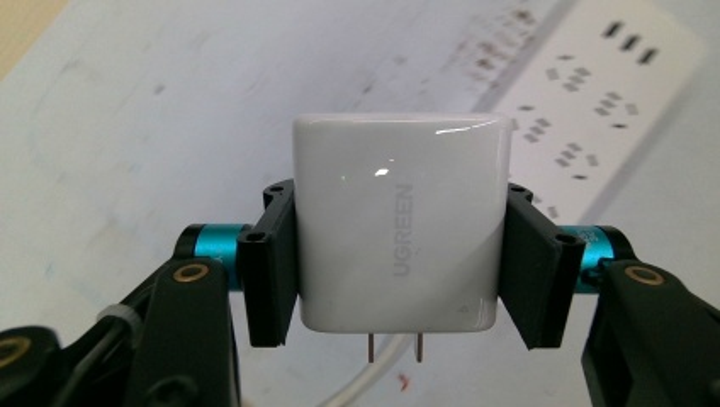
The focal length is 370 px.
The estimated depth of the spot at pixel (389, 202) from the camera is 9 centimetres.
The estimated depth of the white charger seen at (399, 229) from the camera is 9 centimetres.
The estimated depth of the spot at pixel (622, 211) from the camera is 26 centimetres.
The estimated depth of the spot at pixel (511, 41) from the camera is 26 centimetres.
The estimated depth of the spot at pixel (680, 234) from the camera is 26 centimetres.
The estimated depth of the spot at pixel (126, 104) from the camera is 26 centimetres.
